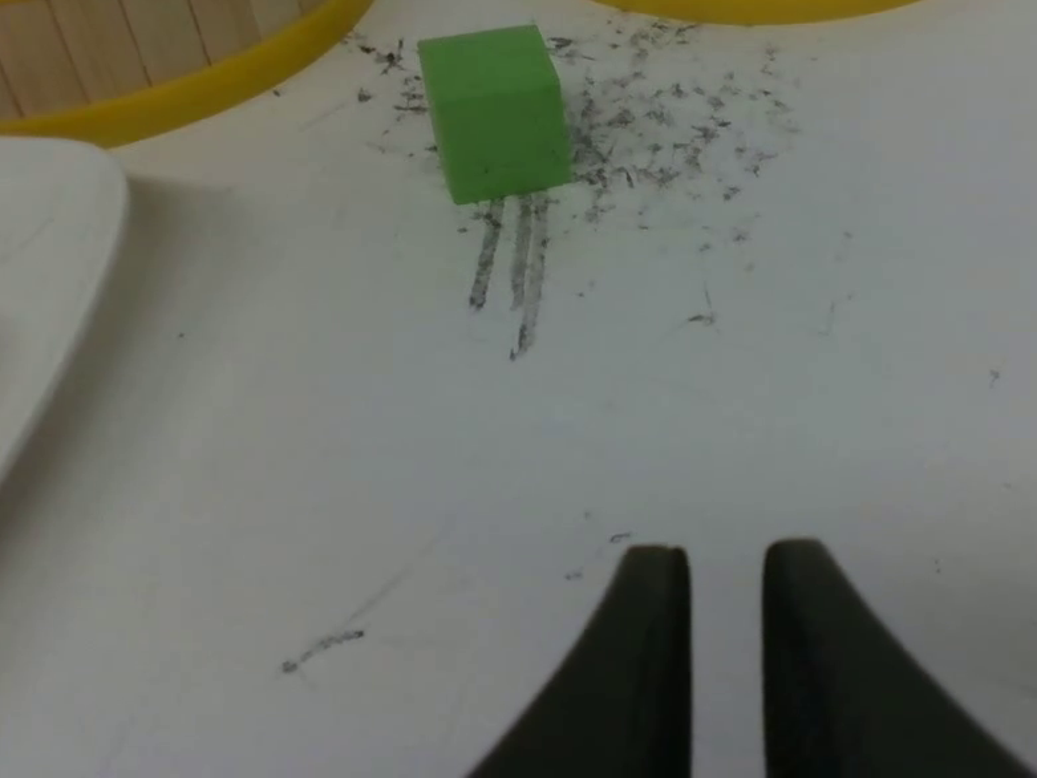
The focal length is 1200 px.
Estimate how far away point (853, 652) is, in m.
0.092
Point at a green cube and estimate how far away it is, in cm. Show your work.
Position in the image: (491, 82)
Edges: (483, 32), (510, 194)
Size in the image = √((510 - 483)² + (194 - 32)²) = 164 px
Actual size ≈ 4.5 cm
Distance from the camera = focal length × actual size / size in the image = 1200 × 4.5 / 164 = 32.9 cm
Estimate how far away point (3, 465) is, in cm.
25.1
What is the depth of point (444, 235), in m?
0.328
